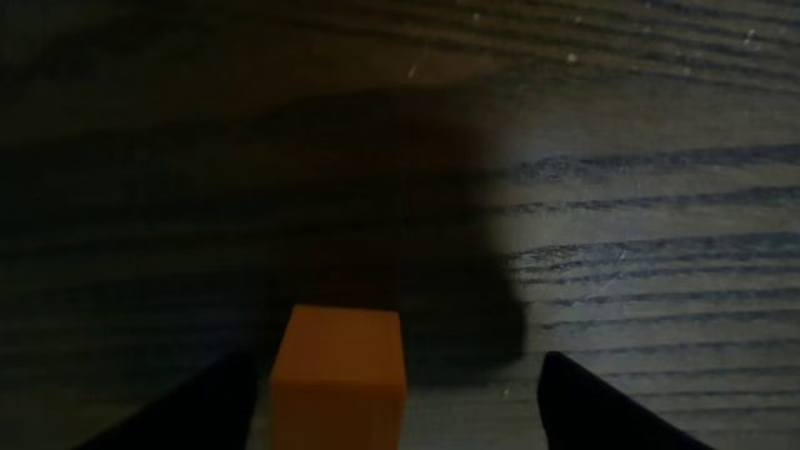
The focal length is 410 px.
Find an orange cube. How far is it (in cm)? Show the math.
Position in the image: (338, 380)
Endpoints: (270, 377), (405, 377)
Span in pixels = 405 - 270 = 135 px
Actual span ≈ 2.4 cm
Distance = focal length · actual span / span in pixels = 410 · 2.4 / 135 = 7.3 cm
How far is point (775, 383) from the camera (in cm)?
11.2
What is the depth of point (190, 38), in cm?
7.8
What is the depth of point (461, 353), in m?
0.10
